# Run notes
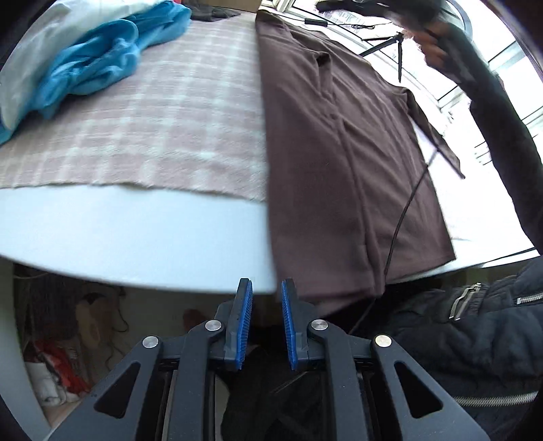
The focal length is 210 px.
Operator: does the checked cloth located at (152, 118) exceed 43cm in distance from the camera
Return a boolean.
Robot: false
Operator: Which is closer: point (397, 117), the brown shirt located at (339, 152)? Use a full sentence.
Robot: It looks like the brown shirt located at (339, 152) is nearer.
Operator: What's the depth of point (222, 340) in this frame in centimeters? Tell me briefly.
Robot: Its depth is about 7.3cm.
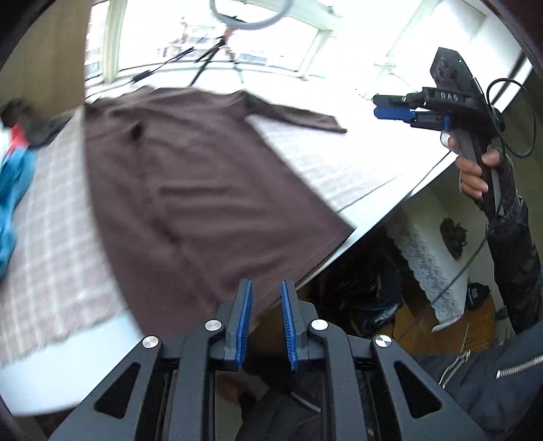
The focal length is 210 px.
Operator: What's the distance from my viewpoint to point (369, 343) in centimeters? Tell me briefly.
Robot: Maybe 6.9cm.
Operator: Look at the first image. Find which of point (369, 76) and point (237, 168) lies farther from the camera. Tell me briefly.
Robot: Point (369, 76) is the more distant one.
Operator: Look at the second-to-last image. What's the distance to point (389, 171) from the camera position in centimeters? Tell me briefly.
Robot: Depth: 24.5cm.
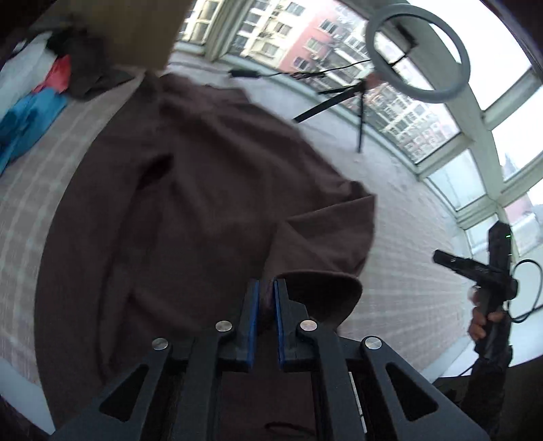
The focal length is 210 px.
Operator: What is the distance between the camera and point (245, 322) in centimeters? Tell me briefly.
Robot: It's 7.8cm away.
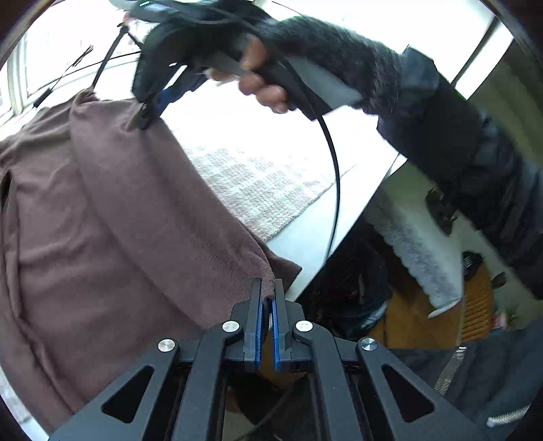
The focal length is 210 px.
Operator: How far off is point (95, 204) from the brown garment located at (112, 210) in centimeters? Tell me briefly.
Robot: It's about 2.9cm.
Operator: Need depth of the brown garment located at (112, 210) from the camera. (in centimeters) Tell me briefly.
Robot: Estimated at 16.8cm.
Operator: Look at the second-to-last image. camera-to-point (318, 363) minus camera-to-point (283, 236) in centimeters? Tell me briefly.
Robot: That's about -17.7cm.
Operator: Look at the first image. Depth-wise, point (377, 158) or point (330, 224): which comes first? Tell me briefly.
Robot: Point (330, 224) is in front.
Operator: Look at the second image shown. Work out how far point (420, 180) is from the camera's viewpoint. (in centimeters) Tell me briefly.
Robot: The camera is 63.1cm from point (420, 180).
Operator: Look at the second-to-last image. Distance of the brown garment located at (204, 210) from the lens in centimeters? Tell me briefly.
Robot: Estimated at 21.7cm.
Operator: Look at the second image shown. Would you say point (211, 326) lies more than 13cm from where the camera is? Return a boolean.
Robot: false
